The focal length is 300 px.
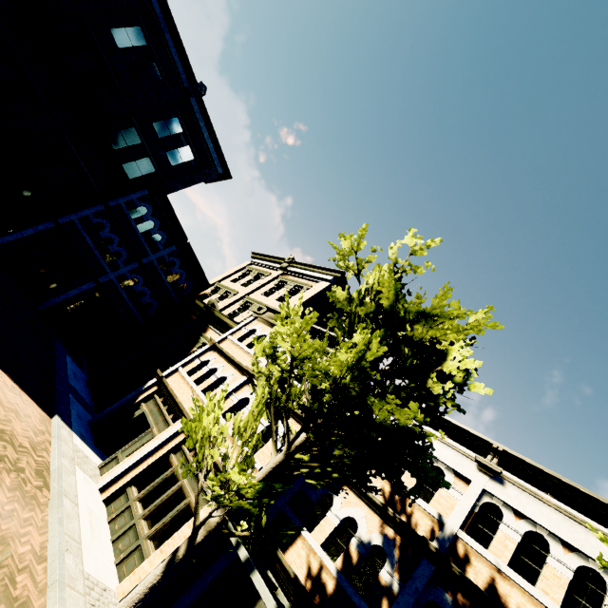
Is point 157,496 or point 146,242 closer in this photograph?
point 157,496

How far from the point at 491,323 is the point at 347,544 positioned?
706 cm

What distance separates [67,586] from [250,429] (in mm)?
4553

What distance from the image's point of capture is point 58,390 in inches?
478

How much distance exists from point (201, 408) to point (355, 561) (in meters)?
6.11

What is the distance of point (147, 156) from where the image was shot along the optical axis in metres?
20.5

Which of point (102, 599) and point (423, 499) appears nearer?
point (102, 599)

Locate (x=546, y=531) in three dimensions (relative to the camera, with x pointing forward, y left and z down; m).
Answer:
(7.30, -5.83, 5.46)

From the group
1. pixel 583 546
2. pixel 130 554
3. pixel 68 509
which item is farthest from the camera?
pixel 130 554

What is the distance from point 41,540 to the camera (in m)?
6.30

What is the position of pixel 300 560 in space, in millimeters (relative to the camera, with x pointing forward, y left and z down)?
(8211, 90, 6915)

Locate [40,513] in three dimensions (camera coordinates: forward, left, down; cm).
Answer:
(680, 590, 469)

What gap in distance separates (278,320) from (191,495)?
7.00 m

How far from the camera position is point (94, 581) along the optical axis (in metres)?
6.77

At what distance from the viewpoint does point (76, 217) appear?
18234 millimetres

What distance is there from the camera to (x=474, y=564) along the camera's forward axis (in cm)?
718

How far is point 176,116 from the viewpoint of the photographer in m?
21.0

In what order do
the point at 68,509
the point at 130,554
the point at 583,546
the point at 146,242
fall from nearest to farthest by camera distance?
1. the point at 583,546
2. the point at 68,509
3. the point at 130,554
4. the point at 146,242

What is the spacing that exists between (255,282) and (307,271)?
4.33 m

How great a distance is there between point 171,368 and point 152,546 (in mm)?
7777

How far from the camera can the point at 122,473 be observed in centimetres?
1020

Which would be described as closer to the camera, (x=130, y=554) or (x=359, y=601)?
(x=359, y=601)

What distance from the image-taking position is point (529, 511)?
25.0ft
